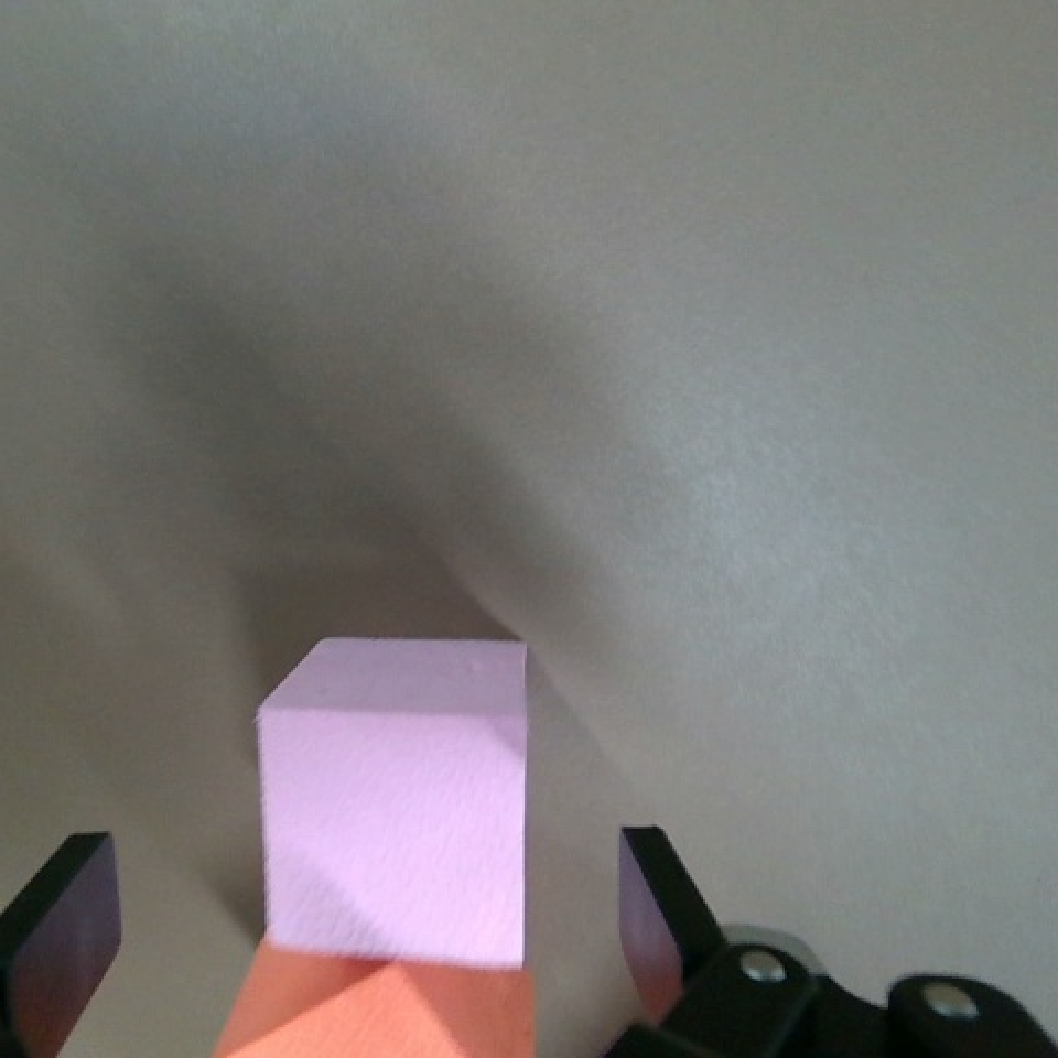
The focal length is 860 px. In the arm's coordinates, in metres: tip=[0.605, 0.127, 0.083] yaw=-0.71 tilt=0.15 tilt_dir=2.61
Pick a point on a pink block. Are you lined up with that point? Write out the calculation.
Pink block: at (395, 796)
Going straight down, the gripper lands at: (390, 791)
Gap right in the picture ≈ 0.001 m
Gap up in the picture ≈ -0.002 m
Picture right, in the arm's axes = (cos(yaw), sin(yaw)) = (cos(-0.71), sin(-0.71)) = (0.758, -0.652)
Picture up, in the arm's axes = (-sin(yaw), cos(yaw)) = (0.652, 0.758)
Move = gap right * picture right + gap up * picture up = 0.001 * (0.758, -0.652) + (-0.002) * (0.652, 0.758) = (-0.001, -0.002) m
Goal = tip + move = (0.605, 0.127) + (-0.001, -0.002) = (0.604, 0.125) m
Length of the move = sqrt((-0.001)^2 + (-0.002)^2) = 0.002 m
Lined up (within 0.02 m)? 0.002 < 0.02, so yes
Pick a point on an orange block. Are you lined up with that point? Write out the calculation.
Orange block: at (378, 1008)
Going straight down, the gripper lands at: (390, 791)
Gap right in the picture ≈ -0.004 m
Gap up in the picture ≈ -0.055 m
Picture right, in the arm's axes = (cos(yaw), sin(yaw)) = (cos(-0.71), sin(-0.71)) = (0.758, -0.652)
Picture up, in the arm's axes = (-sin(yaw), cos(yaw)) = (0.652, 0.758)
Move = gap right * picture right + gap up * picture up = -0.004 * (0.758, -0.652) + (-0.055) * (0.652, 0.758) = (-0.039, -0.039) m
Goal = tip + move = (0.605, 0.127) + (-0.039, -0.039) = (0.566, 0.088) m
Length of the move = sqrt((-0.039)^2 + (-0.039)^2) = 0.055 m
Lined up (within 0.02 m)? 0.055 >= 0.02, so no
